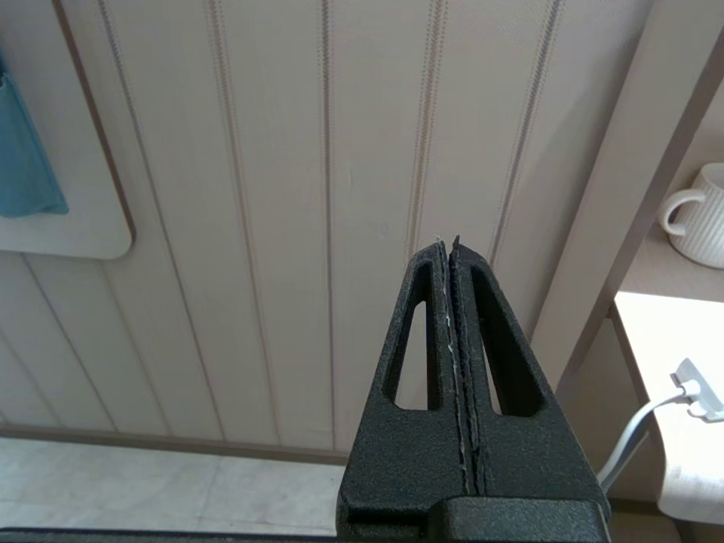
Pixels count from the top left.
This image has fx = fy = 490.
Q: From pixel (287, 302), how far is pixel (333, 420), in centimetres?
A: About 36.0 cm
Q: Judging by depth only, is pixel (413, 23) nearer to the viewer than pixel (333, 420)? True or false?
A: True
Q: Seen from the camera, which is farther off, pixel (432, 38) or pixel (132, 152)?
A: Pixel (132, 152)
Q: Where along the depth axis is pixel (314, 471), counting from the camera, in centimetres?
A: About 120.1 cm
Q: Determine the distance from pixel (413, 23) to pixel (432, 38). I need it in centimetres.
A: About 2.6 cm
